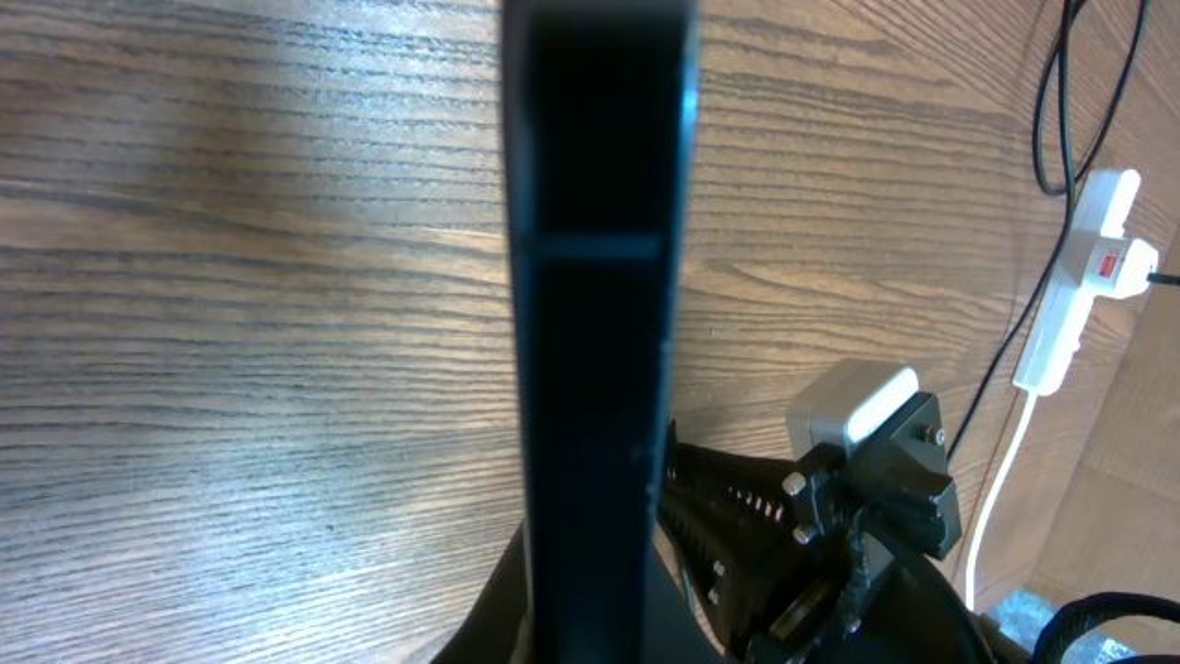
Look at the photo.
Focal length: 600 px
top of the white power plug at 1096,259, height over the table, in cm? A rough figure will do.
5 cm.
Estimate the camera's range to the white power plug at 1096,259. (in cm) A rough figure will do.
50 cm.
